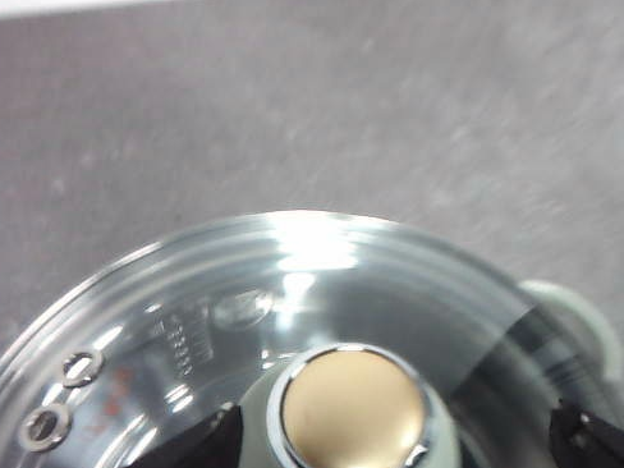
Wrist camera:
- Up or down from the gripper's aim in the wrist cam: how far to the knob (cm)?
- 1.8 centimeters down
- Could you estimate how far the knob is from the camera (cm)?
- 15.6 centimeters
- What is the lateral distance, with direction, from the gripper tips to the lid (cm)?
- 9.5 centimeters left
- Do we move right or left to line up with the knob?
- Left
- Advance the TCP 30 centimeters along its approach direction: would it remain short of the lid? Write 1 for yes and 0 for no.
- 0
